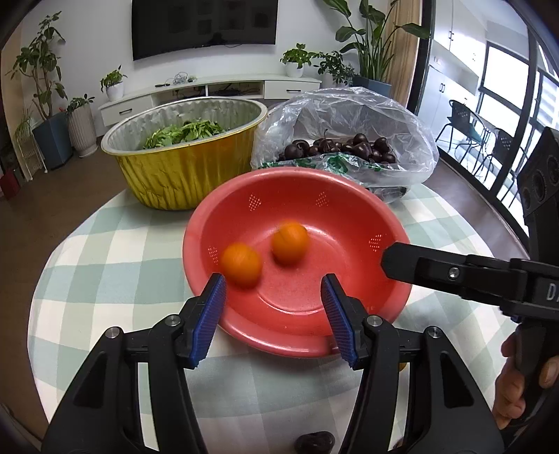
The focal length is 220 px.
In the actual world, the red bowl at pixel <349, 210> is how far from the point at <139, 129>? -> 36.4 centimetres.
Roughly how much farther back than the gold tub at pixel <188, 174> is the point at <139, 129>? -> 8.3 centimetres.
If I'm looking through this camera, how far away is the red bowl at pixel <349, 210>? -> 22.9 centimetres.
Next: the point at <154, 202> or the point at <271, 96>, which is closer to the camera? -> The point at <154, 202>.
